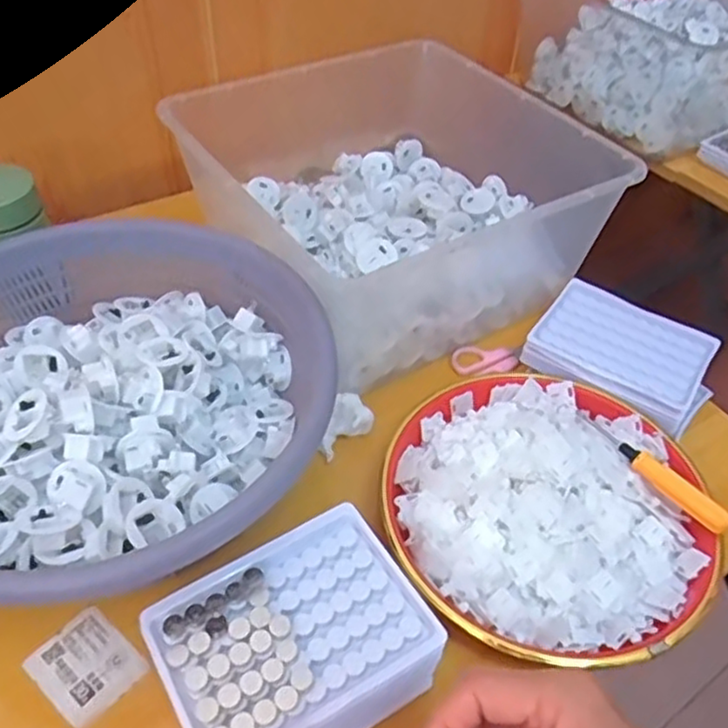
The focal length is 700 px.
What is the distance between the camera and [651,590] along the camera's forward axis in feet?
1.419

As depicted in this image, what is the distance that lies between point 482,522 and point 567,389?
14.7cm

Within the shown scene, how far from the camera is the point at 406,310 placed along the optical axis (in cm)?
54.6

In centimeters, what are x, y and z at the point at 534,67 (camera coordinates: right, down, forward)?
(22.5, -39.3, 92.1)

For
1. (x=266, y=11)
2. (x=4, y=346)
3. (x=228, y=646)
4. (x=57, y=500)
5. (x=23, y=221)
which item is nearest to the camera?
(x=228, y=646)

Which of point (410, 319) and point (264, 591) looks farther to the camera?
point (410, 319)

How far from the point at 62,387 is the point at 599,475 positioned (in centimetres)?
35.7

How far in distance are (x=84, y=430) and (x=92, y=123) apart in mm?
401

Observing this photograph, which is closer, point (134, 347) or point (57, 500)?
point (57, 500)

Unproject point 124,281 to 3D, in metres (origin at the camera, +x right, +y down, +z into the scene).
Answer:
(-0.184, -0.063, 0.533)

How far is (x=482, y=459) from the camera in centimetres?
47.1

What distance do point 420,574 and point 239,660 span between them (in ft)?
0.415

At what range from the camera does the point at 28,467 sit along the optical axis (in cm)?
40.0

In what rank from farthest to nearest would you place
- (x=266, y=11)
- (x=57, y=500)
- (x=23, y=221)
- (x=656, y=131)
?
(x=656, y=131) > (x=266, y=11) > (x=23, y=221) > (x=57, y=500)

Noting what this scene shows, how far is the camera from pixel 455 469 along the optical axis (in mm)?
469

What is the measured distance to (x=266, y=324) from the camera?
0.511 metres

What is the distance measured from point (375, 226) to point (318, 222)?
0.169 feet

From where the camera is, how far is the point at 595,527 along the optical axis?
45.1cm

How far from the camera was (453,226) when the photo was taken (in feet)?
1.942

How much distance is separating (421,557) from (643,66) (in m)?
0.703

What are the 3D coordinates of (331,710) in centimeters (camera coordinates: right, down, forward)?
(-1.6, 16.7, 33.5)

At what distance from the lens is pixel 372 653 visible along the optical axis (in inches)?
13.87

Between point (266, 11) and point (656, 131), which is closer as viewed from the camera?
point (266, 11)
